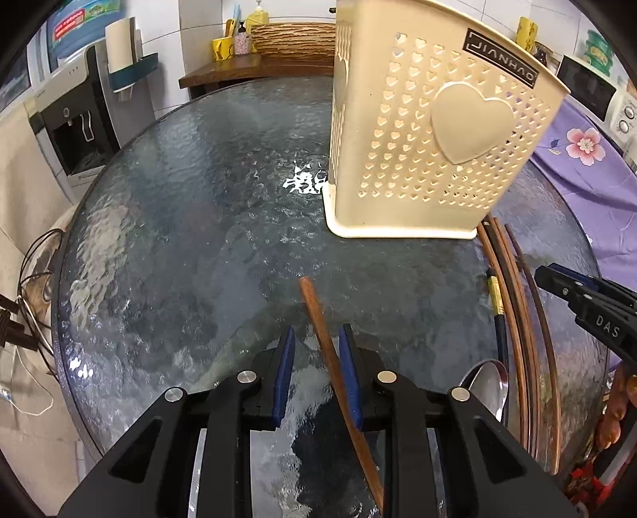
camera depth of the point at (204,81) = 53 centimetres
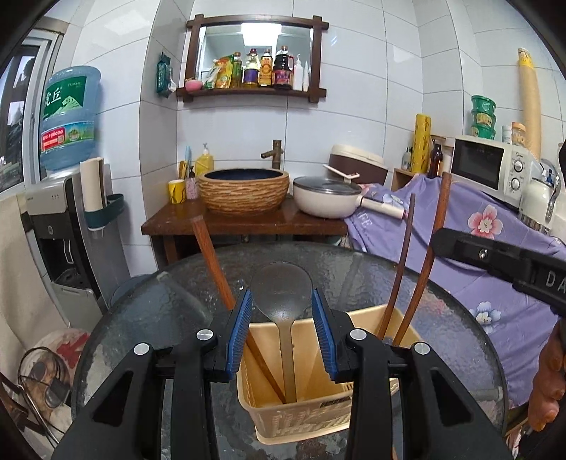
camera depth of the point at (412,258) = 69 centimetres
